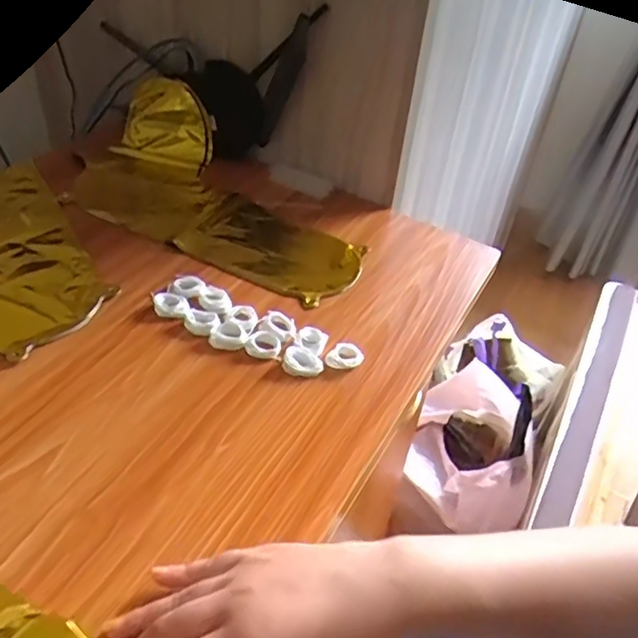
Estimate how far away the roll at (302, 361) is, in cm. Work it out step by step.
Edge pixels: (281, 364), (323, 364)
Physical span: about 3.6 cm
Span in pixels = 323 - 281 = 42 px
Focal length: about 610 px
Distance from the camera = focal length * physical span / span in pixels = 610 * 3.6 / 42 = 52.3 cm
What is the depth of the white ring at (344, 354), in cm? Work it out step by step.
Edge pixels: (324, 357), (364, 357)
Physical span: about 3.5 cm
Span in pixels = 364 - 324 = 40 px
Distance from the camera = focal length * physical span / span in pixels = 610 * 3.5 / 40 = 53.4 cm
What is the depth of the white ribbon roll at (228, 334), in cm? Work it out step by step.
Edge pixels: (209, 336), (248, 336)
Physical span: about 3.5 cm
Span in pixels = 248 - 209 = 39 px
Distance from the camera = focal length * physical span / span in pixels = 610 * 3.5 / 39 = 54.7 cm
